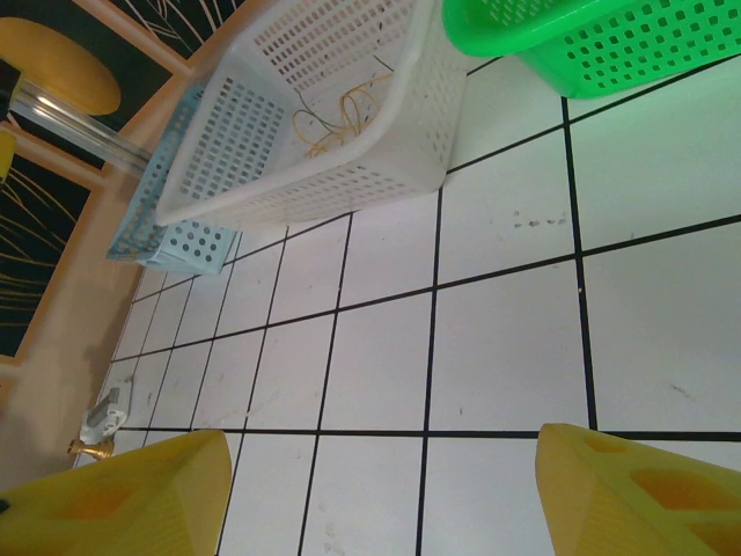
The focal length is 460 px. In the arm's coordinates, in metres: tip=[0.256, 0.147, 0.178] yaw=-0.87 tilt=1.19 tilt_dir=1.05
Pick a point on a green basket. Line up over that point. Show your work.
Green basket: at (579, 52)
Spot straight below the gripper: (632, 523)
Gap right in the picture ~ 0.060 m (measured in the arm's xy plane; from this camera angle, the point appears left of the landing spot)
Gap up in the picture ~ 0.216 m
Picture right, in the arm's axes = (cos(yaw), sin(yaw)) = (cos(-0.87), sin(-0.87)) = (0.645, -0.764)
Picture up, in the arm's axes = (-sin(yaw), cos(yaw)) = (0.764, 0.645)
Move = gap right * picture right + gap up * picture up = 0.060 * (0.645, -0.764) + 0.216 * (0.764, 0.645) = (0.204, 0.093) m
Goal = tip + move = (0.256, 0.147) + (0.204, 0.093) = (0.460, 0.240) m
Distance to move = sqrt(0.204**2 + 0.093**2) = 0.224 m
Lined up before the move (within 0.02 m)? 0.224 >= 0.02, so no
